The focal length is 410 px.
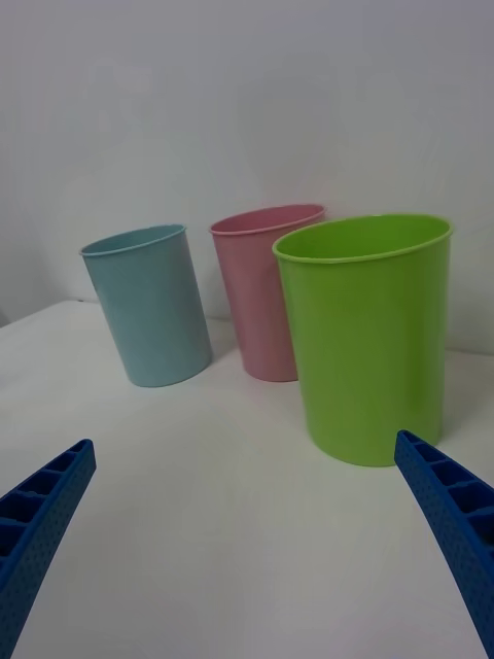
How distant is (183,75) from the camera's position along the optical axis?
2.030 feet

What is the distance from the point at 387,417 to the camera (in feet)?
1.229

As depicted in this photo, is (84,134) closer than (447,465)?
No

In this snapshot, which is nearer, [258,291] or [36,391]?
[258,291]

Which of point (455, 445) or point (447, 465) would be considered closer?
point (447, 465)

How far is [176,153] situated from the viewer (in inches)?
27.36

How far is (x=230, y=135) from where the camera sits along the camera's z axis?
0.623 meters

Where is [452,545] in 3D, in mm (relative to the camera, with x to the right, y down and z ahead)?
(52, 53, 99)

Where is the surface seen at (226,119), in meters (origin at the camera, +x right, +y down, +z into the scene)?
(-0.024, -0.324, 0.613)

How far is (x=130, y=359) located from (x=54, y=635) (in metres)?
0.367

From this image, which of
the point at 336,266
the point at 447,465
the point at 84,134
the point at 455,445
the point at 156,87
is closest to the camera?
the point at 447,465

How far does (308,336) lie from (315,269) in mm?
71

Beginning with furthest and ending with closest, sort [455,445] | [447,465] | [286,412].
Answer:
[286,412], [455,445], [447,465]

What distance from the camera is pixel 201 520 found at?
1.258ft

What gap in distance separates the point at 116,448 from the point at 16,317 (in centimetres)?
108.1

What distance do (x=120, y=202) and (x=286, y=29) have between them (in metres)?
0.456

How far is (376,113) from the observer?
49.6 centimetres

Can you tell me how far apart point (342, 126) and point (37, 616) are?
0.616m

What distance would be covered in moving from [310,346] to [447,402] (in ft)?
0.714

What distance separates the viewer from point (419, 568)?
30.5cm

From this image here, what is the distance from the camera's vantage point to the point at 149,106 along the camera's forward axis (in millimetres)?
681

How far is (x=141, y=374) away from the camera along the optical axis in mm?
625

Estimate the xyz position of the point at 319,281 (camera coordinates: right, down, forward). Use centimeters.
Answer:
(6.3, -4.2, 33.2)
